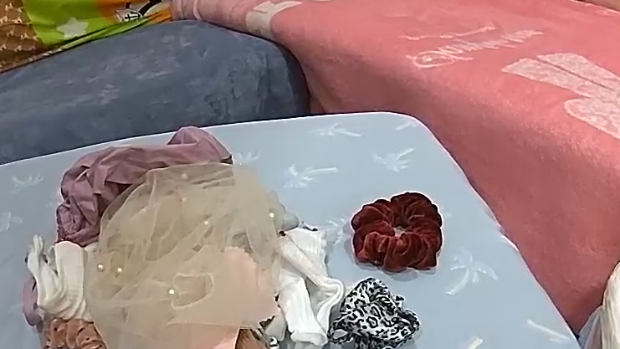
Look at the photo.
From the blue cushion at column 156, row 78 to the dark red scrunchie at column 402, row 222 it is 56.1 cm.
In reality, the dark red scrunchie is 7.1 cm wide.
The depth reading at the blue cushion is 80.0 cm.
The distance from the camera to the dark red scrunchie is 42.7 cm.
